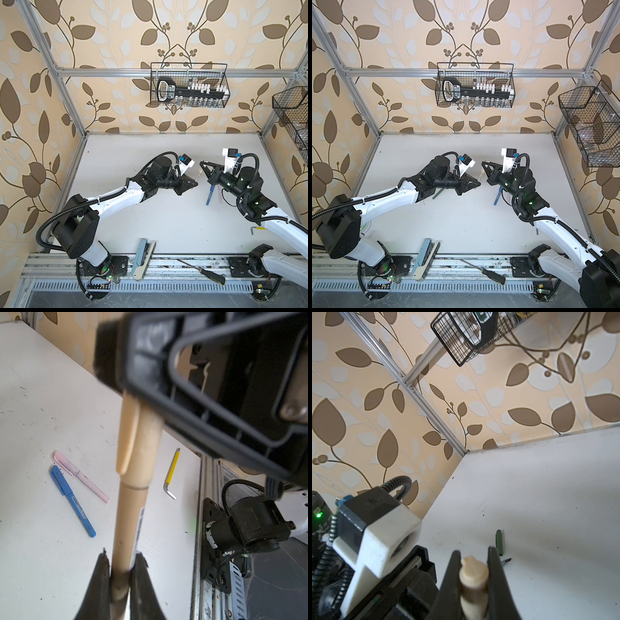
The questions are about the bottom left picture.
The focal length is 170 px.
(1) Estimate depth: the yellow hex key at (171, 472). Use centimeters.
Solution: 48.3 cm
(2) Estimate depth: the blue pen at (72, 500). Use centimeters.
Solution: 27.4 cm
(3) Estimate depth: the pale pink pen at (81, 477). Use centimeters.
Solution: 30.8 cm
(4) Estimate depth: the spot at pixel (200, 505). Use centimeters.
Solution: 48.7 cm
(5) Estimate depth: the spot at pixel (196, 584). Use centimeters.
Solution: 35.3 cm
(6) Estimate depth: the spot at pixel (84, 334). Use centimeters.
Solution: 51.7 cm
